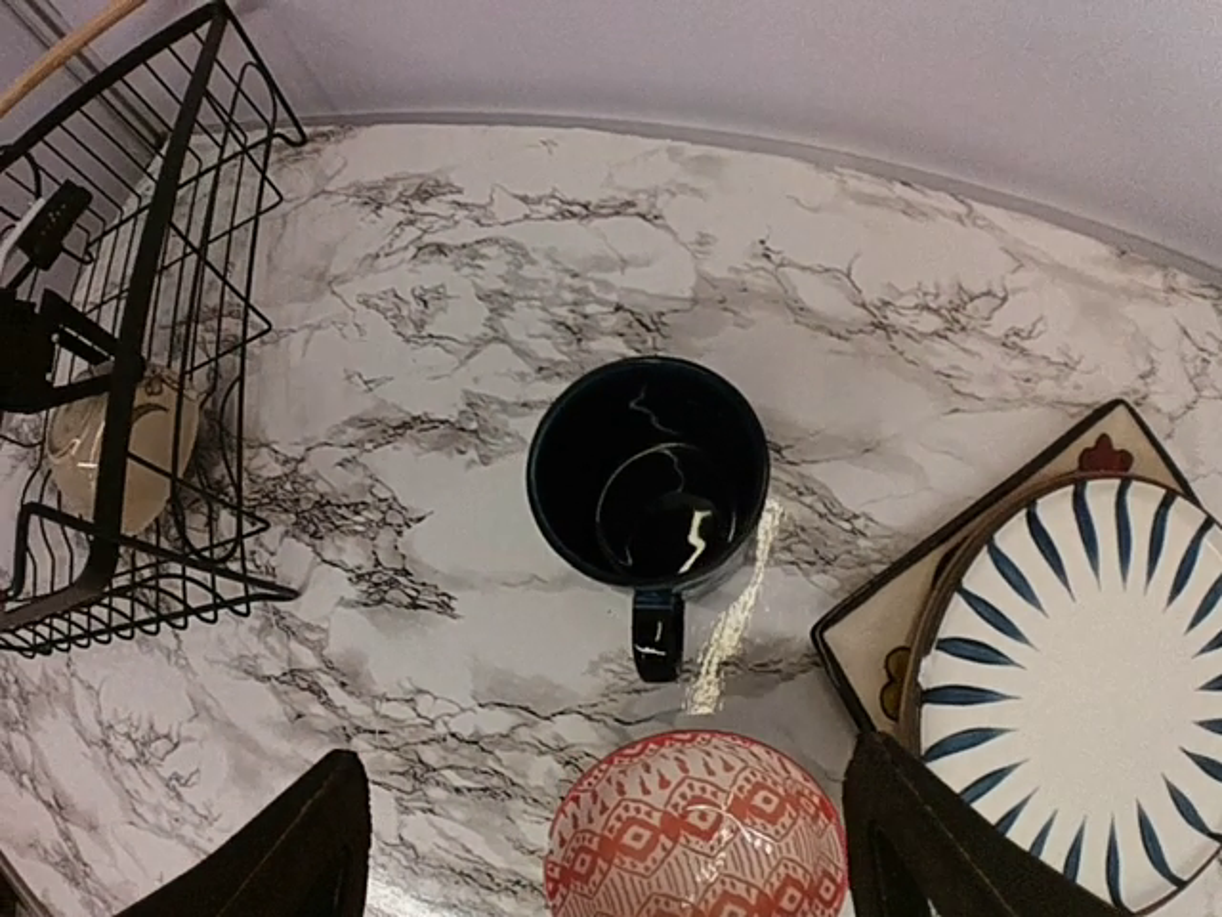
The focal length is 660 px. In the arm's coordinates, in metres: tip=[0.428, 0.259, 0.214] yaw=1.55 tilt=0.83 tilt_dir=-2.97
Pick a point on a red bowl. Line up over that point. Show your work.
Red bowl: at (697, 822)
Going straight down, the gripper lands at: (681, 730)
Gap right in the picture ≈ 0.003 m
Gap up in the picture ≈ -0.046 m
Picture right, in the arm's axes = (cos(yaw), sin(yaw)) = (cos(1.55), sin(1.55)) = (0.021, 1.000)
Picture up, in the arm's axes = (-sin(yaw), cos(yaw)) = (-1.000, 0.021)
Move = gap right × picture right + gap up × picture up = 0.003 × (0.021, 1.000) + (-0.046) × (-1.000, 0.021) = (0.046, 0.002) m
New position = tip + move = (0.428, 0.259) + (0.046, 0.002) = (0.474, 0.261) m
Length of the move = √(0.046² + 0.002²) = 0.046 m
Lined up before the move (within 0.02 m)? 0.046 ≥ 0.02, so no
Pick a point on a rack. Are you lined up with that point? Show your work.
Rack: at (180, 148)
Going straight down, the gripper lands at: (681, 730)
Gap right in the picture ≈ -0.244 m
Gap up in the picture ≈ 0.279 m
Picture right, in the arm's axes = (cos(yaw), sin(yaw)) = (cos(1.55), sin(1.55)) = (0.021, 1.000)
Picture up, in the arm's axes = (-sin(yaw), cos(yaw)) = (-1.000, 0.021)
Move = gap right × picture right + gap up × picture up = -0.244 × (0.021, 1.000) + 0.279 × (-1.000, 0.021) = (-0.284, -0.238) m
New position = tip + move = (0.428, 0.259) + (-0.284, -0.238) = (0.144, 0.021) m
Length of the move = √((-0.284)² + (-0.238)²) = 0.371 m
Lined up (within 0.02 m)? 0.371 ≥ 0.02, so no
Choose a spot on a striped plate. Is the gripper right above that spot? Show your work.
Striped plate: at (1072, 673)
Going straight down, the gripper lands at: (681, 730)
Gap right in the picture ≈ 0.174 m
Gap up in the picture ≈ 0.003 m
Picture right, in the arm's axes = (cos(yaw), sin(yaw)) = (cos(1.55), sin(1.55)) = (0.021, 1.000)
Picture up, in the arm's axes = (-sin(yaw), cos(yaw)) = (-1.000, 0.021)
Move = gap right × picture right + gap up × picture up = 0.174 × (0.021, 1.000) + 0.003 × (-1.000, 0.021) = (0.001, 0.174) m
New position = tip + move = (0.428, 0.259) + (0.001, 0.174) = (0.429, 0.433) m
Length of the move = √(0.001² + 0.174²) = 0.174 m
Lined up (within 0.02 m)? 0.174 ≥ 0.02, so no
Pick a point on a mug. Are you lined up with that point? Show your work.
Mug: at (646, 467)
Going straight down, the gripper lands at: (681, 730)
Gap right in the picture ≈ -0.016 m
Gap up in the picture ≈ 0.123 m
Picture right, in the arm's axes = (cos(yaw), sin(yaw)) = (cos(1.55), sin(1.55)) = (0.021, 1.000)
Picture up, in the arm's axes = (-sin(yaw), cos(yaw)) = (-1.000, 0.021)
Move = gap right × picture right + gap up × picture up = -0.016 × (0.021, 1.000) + 0.123 × (-1.000, 0.021) = (-0.123, -0.013) m
New position = tip + move = (0.428, 0.259) + (-0.123, -0.013) = (0.305, 0.246) m
Length of the move = √((-0.123)² + (-0.013)²) = 0.124 m
Lined up (within 0.02 m)? 0.124 ≥ 0.02, so no
